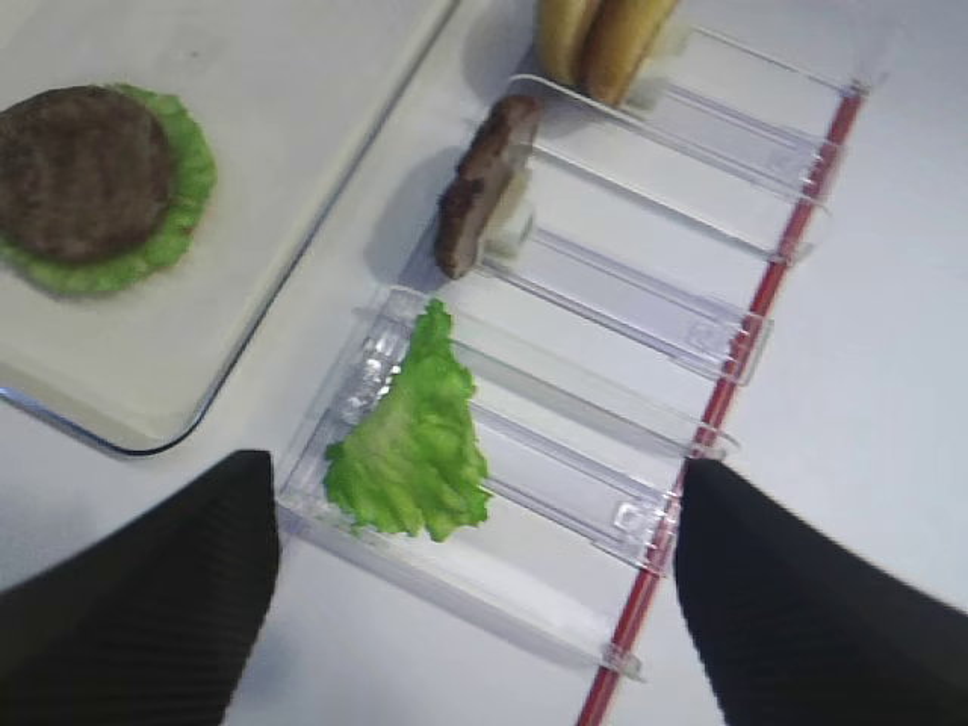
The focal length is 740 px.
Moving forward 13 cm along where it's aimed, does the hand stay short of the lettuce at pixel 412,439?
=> Yes
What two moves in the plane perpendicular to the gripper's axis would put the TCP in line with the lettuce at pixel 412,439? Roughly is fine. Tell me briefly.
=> Shift 3 cm left and 8 cm down.
